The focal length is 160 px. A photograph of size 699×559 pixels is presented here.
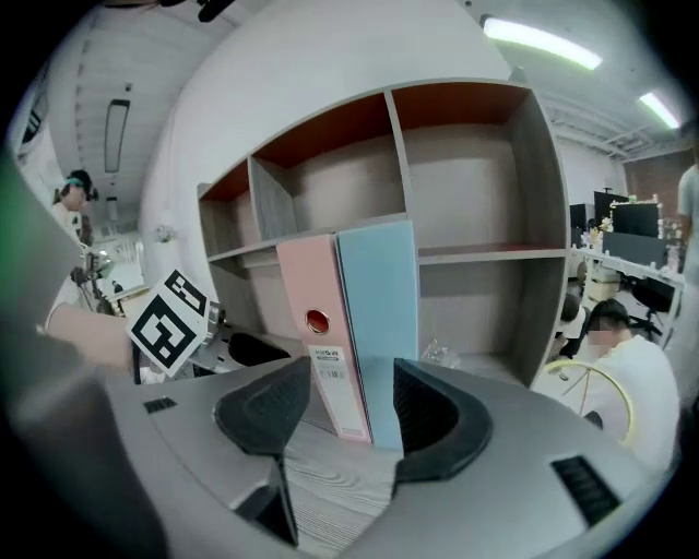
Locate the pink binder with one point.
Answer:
(322,339)

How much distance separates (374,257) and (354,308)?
0.048m

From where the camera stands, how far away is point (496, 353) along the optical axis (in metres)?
0.311

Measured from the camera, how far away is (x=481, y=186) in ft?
0.825

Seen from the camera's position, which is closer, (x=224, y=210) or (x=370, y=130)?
(x=370, y=130)

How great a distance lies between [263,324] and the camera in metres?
0.628

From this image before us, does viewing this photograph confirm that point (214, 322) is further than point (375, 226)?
Yes

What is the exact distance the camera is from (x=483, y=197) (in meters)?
0.256

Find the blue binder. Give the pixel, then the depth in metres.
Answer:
(380, 326), 0.136 metres

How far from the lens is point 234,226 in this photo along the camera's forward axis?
1.718ft

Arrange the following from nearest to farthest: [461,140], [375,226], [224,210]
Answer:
[375,226], [461,140], [224,210]

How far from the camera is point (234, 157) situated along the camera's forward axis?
44.7cm

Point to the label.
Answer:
[334, 371]

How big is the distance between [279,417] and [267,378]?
0.028m

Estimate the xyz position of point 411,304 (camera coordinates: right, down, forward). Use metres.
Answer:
(0.047, 0.020, 0.123)

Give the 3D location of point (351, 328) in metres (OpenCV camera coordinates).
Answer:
(0.001, 0.046, 0.147)

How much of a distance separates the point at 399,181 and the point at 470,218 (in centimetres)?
16.5

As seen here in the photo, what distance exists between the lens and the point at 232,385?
0.190 ft

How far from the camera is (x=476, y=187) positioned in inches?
10.06

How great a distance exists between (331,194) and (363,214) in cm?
9.4
